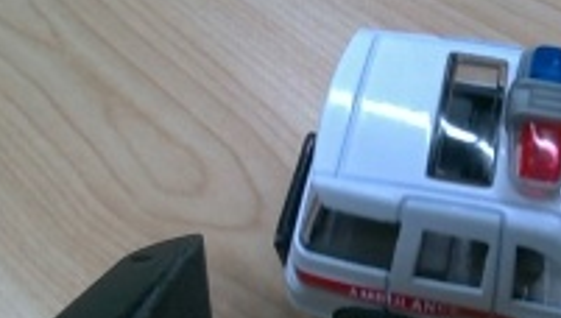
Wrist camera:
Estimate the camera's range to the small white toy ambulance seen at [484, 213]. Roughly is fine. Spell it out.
Three inches.
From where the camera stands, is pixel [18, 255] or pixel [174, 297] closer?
Pixel [174, 297].
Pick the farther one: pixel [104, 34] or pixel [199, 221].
Pixel [104, 34].
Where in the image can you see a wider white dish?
Wider white dish not visible.
